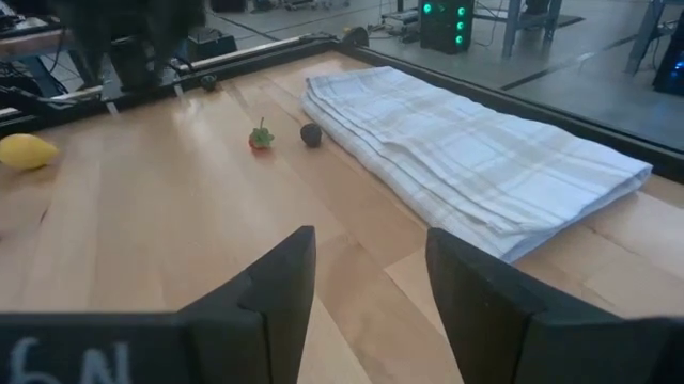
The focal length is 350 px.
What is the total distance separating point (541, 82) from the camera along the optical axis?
2691 millimetres

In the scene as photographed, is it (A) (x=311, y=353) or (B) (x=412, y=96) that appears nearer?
(A) (x=311, y=353)

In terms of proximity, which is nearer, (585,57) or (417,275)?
(417,275)

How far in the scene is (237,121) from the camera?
0.484 m

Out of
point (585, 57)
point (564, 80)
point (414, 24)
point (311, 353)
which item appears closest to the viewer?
point (311, 353)

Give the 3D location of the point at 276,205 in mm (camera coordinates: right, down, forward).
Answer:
(-57, 13, 317)

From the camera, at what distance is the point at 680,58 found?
2249mm

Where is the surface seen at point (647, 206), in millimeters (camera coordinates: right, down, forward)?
(232, 12, 258)

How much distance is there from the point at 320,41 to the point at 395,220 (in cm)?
57.2

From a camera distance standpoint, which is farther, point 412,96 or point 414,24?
point 414,24

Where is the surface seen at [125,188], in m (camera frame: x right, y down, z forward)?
(-0.233, -0.003, 0.375)

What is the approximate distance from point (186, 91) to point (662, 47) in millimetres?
3569

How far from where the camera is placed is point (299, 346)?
8.5cm

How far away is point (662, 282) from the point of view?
0.208 metres

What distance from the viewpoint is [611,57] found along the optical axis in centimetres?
294.1

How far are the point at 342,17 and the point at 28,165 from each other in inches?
188.88

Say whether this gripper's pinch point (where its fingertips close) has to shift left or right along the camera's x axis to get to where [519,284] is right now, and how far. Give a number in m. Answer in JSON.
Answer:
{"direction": "right", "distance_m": 0.026}

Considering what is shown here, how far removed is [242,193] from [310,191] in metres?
0.069

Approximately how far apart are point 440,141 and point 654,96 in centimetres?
287.8

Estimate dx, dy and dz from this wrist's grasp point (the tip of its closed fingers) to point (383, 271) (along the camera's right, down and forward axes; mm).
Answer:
(20, 38, 132)

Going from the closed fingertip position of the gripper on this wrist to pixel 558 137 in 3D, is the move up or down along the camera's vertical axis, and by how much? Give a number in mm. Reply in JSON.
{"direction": "up", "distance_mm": 67}

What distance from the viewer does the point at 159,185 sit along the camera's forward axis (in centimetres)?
37.1

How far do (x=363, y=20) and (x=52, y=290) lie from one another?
467.6cm

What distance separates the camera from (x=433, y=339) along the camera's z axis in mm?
197

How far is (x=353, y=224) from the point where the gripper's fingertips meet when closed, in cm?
17.4

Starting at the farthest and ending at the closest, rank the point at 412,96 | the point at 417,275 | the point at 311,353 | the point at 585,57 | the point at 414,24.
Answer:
1. the point at 414,24
2. the point at 585,57
3. the point at 412,96
4. the point at 417,275
5. the point at 311,353

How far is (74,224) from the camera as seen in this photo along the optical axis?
0.331 m
